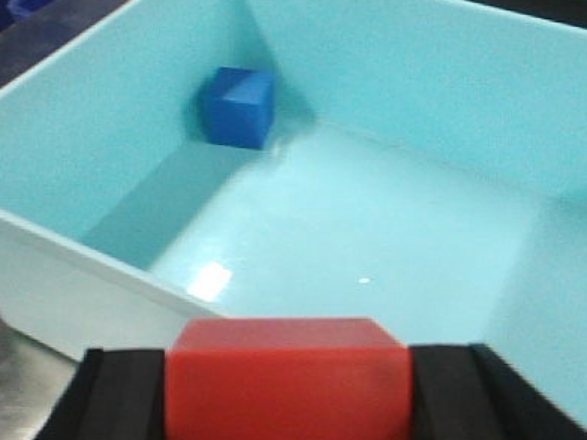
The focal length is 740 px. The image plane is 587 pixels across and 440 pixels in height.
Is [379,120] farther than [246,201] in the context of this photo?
Yes

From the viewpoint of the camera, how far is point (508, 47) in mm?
395

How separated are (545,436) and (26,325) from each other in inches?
12.09

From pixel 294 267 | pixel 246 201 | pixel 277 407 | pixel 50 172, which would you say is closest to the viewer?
pixel 277 407

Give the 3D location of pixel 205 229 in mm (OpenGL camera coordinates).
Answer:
(-49, -5, -415)

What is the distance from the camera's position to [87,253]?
266 millimetres

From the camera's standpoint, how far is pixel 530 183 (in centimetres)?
44.2

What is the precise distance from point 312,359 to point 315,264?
30.0cm

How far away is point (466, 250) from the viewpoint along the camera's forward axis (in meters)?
0.406

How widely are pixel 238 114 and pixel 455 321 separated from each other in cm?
17.7

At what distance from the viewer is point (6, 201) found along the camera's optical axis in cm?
34.5

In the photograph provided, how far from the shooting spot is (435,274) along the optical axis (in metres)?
0.395

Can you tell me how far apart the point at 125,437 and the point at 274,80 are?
0.410 metres

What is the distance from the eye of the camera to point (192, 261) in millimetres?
399

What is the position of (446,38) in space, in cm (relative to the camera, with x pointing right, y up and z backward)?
(8.5, 10.1, -40.9)

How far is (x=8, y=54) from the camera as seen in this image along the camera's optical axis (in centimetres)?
54.8

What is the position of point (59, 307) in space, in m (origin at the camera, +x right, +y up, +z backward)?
(-0.099, -0.037, -0.316)

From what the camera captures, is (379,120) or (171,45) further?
(379,120)

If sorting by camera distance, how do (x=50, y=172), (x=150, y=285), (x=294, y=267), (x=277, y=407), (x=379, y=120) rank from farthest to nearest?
(x=379, y=120) > (x=294, y=267) > (x=50, y=172) > (x=150, y=285) > (x=277, y=407)

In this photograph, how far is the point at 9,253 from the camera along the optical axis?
0.298 meters

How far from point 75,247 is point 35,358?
0.109m

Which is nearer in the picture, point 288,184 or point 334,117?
point 288,184

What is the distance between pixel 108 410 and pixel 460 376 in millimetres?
47
